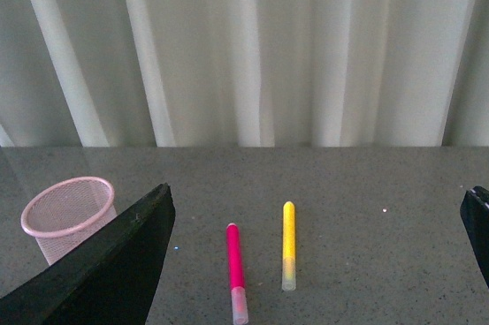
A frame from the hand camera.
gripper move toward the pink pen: left by 7.3 cm, down by 28.3 cm, forward by 23.9 cm
